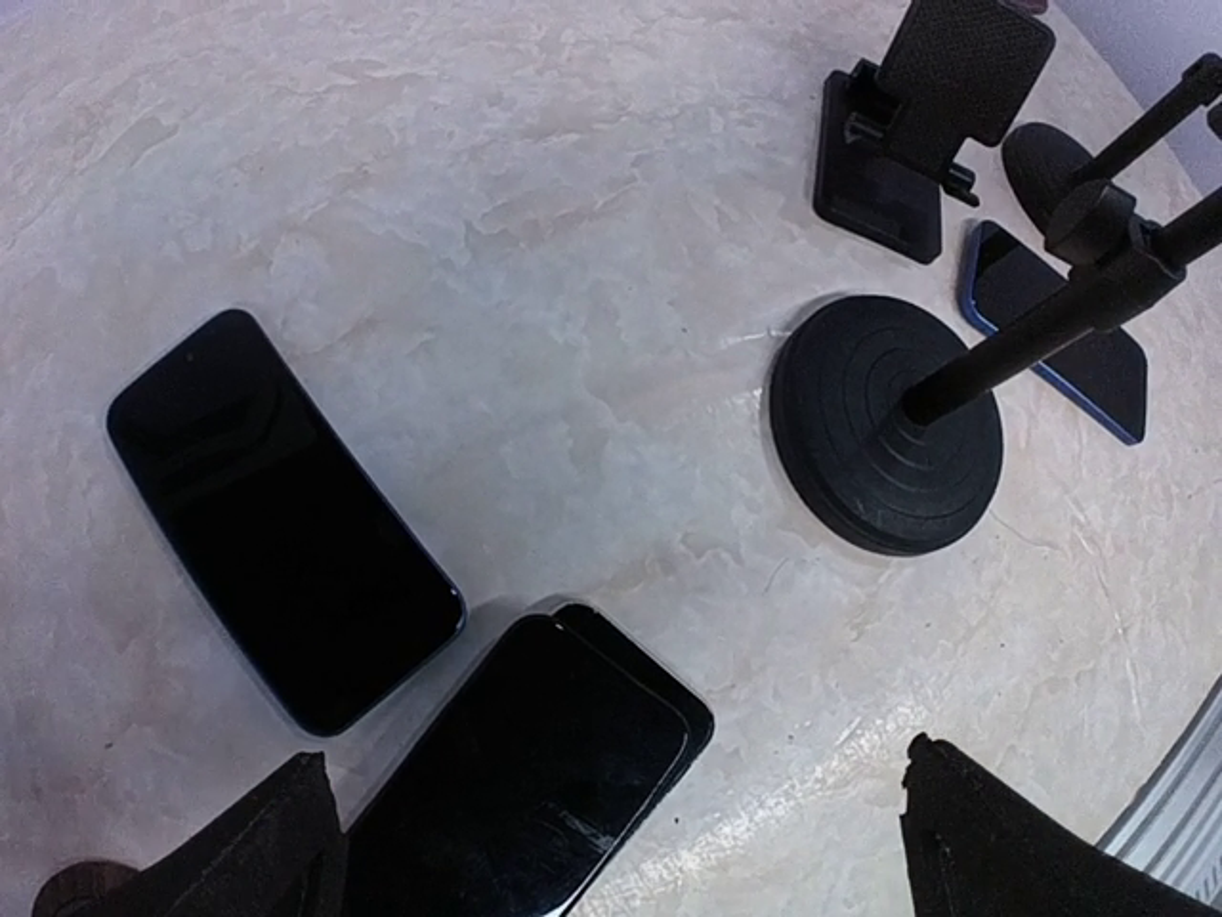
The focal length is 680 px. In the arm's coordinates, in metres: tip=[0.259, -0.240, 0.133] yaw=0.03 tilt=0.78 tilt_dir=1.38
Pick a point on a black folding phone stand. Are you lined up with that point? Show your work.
Black folding phone stand: pixel (957, 75)
Going straight down, the gripper lands at: (547, 728)
Error right in the picture ≈ 0.166 m
Error up in the picture ≈ 0.247 m
Picture right, in the arm's axes = (cos(yaw), sin(yaw)) = (cos(0.03), sin(0.03)) = (1.000, 0.030)
Picture up, in the arm's axes = (-sin(yaw), cos(yaw)) = (-0.030, 1.000)
Move = error right × picture right + error up × picture up = 0.166 × (1.000, 0.030) + 0.247 × (-0.030, 1.000) = (0.159, 0.252) m
Target = tip + move = (0.259, -0.240) + (0.159, 0.252) = (0.418, 0.012) m
Length of the move = √(0.159² + 0.252²) = 0.298 m
Lined up (within 0.02 m)? 0.298 ≥ 0.02, so no
